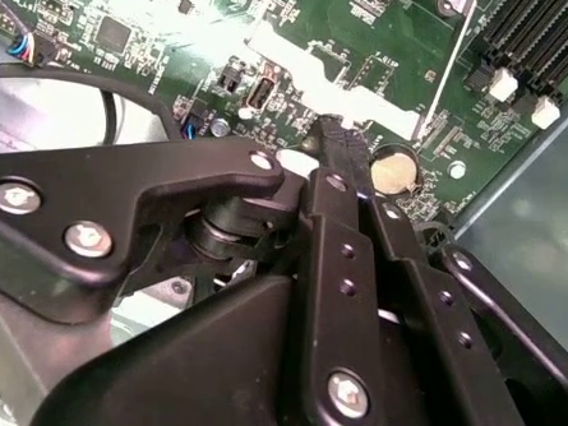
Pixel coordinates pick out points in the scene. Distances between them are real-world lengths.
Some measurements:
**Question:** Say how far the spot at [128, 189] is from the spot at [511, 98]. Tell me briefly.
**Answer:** Straight line: 149 mm.

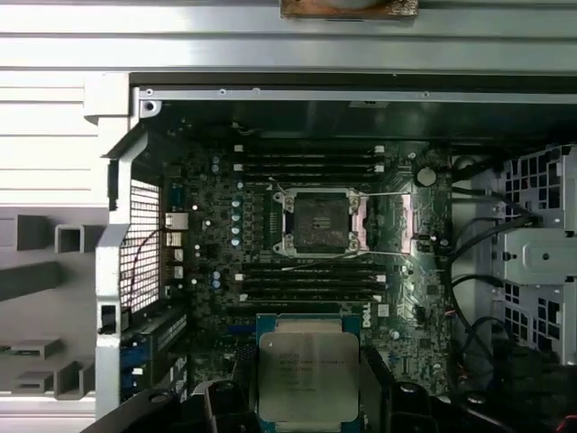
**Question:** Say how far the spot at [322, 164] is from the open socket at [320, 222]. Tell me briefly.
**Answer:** Straight line: 62 mm.

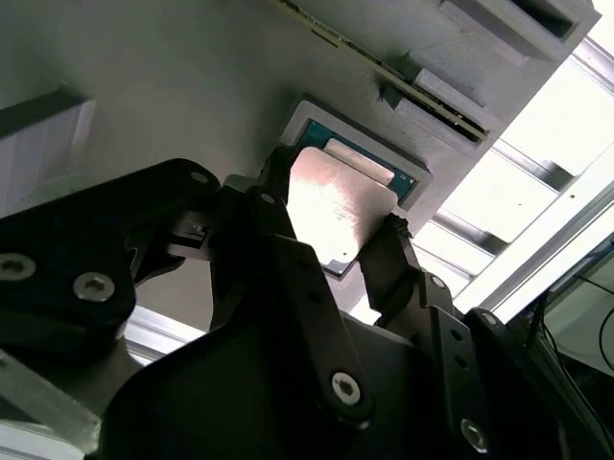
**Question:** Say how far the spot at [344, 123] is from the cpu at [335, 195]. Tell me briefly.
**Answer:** Straight line: 26 mm.

